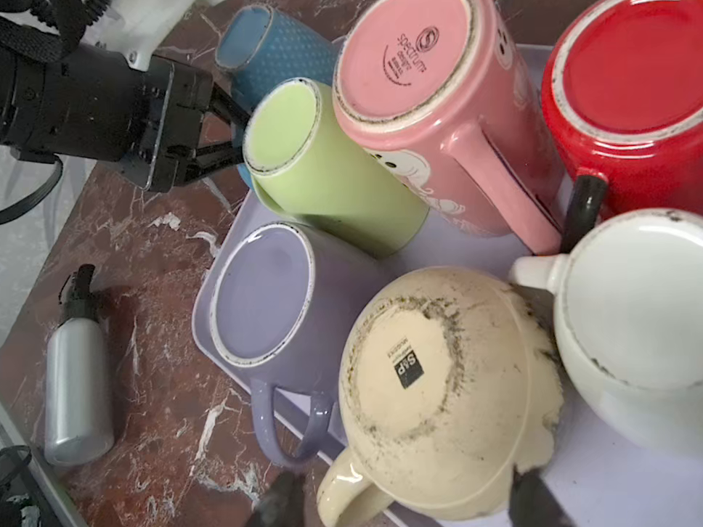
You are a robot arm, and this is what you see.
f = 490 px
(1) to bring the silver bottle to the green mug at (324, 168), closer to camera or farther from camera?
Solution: closer
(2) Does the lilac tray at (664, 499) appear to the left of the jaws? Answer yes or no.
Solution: no
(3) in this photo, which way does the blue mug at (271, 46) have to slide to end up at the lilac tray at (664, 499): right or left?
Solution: right
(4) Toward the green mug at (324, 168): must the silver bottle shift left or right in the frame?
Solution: right
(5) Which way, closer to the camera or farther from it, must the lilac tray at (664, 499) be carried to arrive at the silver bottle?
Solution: farther
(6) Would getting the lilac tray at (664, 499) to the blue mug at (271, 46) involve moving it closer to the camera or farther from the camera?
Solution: farther
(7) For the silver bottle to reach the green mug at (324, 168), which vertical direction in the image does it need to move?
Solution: up
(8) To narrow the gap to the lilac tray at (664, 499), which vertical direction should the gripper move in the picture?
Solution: down
